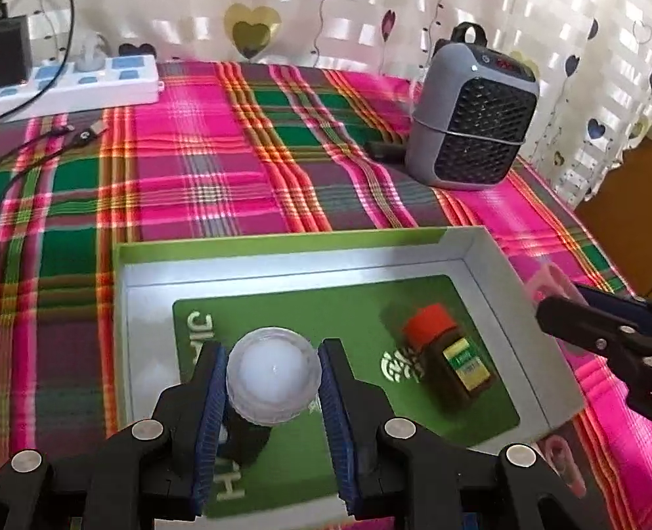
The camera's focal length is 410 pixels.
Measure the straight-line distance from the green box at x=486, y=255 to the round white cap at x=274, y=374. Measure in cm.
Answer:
21.2cm
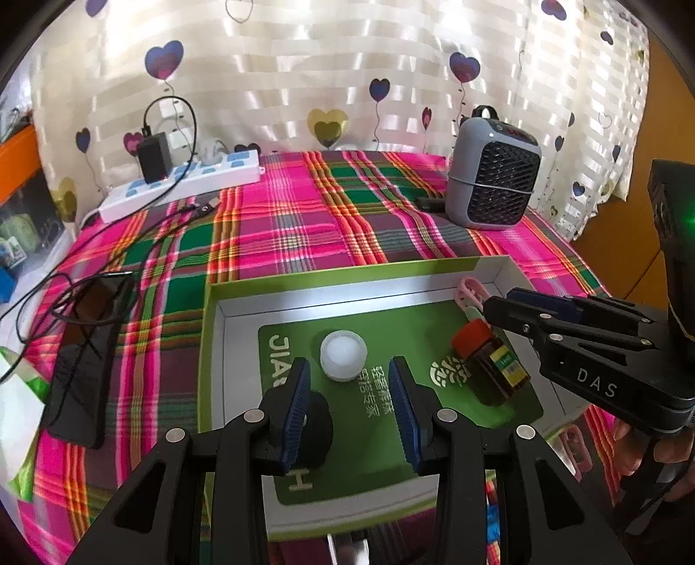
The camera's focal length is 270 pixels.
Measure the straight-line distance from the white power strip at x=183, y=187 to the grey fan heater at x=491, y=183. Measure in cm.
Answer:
37.2cm
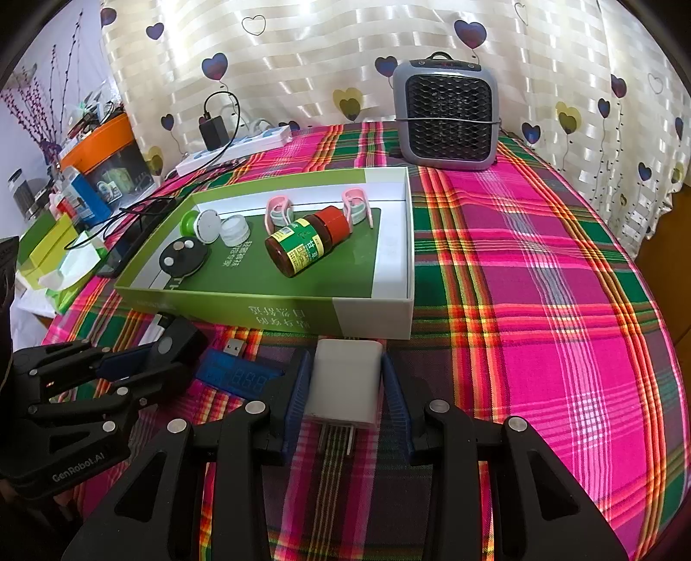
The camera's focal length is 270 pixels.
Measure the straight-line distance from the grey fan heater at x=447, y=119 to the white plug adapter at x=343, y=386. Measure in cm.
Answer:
26.5cm
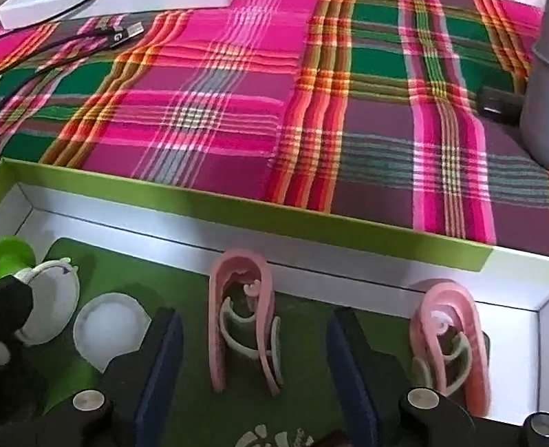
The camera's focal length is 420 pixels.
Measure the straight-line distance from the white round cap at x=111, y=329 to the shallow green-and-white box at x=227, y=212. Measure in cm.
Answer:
5.6cm
